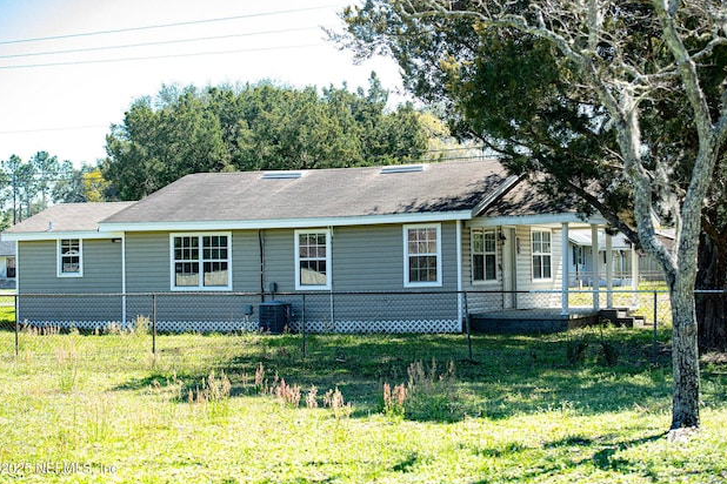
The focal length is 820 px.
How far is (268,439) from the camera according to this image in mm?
8467

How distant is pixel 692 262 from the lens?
781 centimetres

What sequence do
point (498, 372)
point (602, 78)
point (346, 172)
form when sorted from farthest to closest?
point (346, 172) > point (498, 372) > point (602, 78)

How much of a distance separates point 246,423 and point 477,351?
7.42 m

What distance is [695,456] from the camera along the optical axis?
7105mm

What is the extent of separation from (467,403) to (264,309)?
10.9 m

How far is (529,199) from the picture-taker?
2118 cm

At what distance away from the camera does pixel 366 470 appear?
23.5 ft

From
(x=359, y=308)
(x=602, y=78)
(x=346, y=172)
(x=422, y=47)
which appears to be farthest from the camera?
(x=346, y=172)

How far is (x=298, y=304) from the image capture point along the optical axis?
841 inches

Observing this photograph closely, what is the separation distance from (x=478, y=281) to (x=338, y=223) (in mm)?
3921

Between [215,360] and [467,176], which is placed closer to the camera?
[215,360]

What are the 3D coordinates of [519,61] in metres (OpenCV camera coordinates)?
(2.52, -2.92, 13.32)

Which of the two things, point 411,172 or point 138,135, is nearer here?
point 411,172

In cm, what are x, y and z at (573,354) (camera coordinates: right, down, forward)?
(362, 194, 1423)

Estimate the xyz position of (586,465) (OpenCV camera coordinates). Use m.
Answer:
(1.91, 1.92, 7.06)

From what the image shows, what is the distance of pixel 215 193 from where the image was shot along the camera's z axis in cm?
2439

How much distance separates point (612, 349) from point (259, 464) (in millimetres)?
8846

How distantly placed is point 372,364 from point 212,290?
8682 millimetres

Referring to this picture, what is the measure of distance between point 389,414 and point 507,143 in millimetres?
7494

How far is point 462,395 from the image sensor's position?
11128 millimetres

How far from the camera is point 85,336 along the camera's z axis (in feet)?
64.8
